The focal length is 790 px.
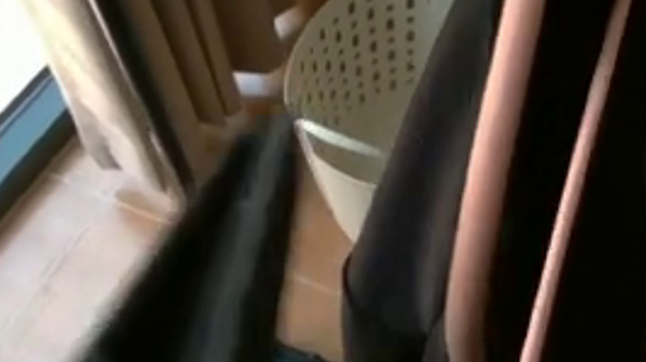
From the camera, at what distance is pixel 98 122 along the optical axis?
4.223ft

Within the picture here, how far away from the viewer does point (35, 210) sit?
1.390 m

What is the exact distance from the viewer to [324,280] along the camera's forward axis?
124.6 cm

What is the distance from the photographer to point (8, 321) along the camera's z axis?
127.5 centimetres

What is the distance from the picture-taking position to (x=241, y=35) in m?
1.317

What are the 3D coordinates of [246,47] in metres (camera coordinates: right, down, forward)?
(-0.122, -0.222, 1.336)

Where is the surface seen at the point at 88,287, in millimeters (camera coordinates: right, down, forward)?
(-360, 166, 1296)

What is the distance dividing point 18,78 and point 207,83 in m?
0.411

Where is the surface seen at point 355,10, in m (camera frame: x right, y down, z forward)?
(0.051, -0.249, 1.157)

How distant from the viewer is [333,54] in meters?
1.151

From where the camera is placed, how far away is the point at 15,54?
1.486m

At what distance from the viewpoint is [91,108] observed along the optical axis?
1.252m

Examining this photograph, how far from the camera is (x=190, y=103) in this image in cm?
131.6
